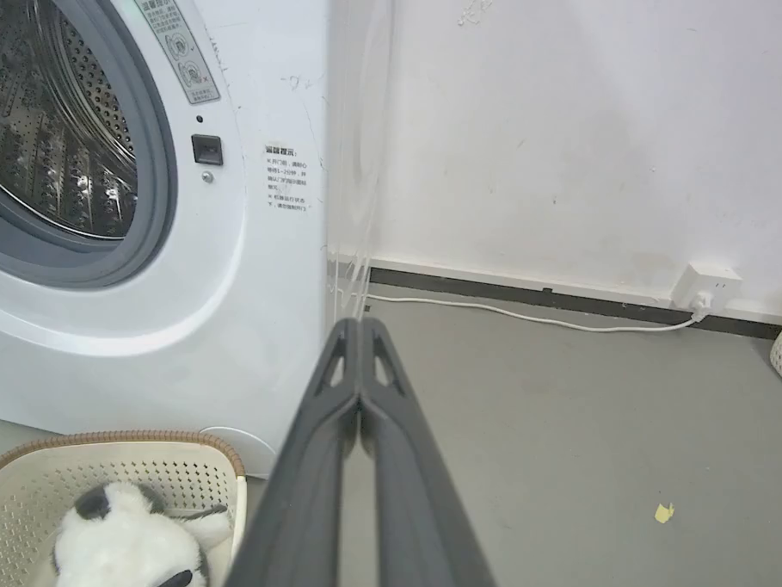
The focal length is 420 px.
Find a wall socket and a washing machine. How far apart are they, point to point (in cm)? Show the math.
Wall socket: pixel (708, 278), depth: about 81.6 cm
Washing machine: pixel (96, 164), depth: about 62.8 cm
Offset across the image: about 111.3 cm
Depth offset = 81.6 - 62.8 = 18.8 cm
Total distance = sqrt(offset across the image^2 + depth offset^2) = sqrt(111.3^2 + 18.8^2) = 112.9 cm
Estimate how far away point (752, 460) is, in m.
0.670
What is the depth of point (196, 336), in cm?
42.6
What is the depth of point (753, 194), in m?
0.740
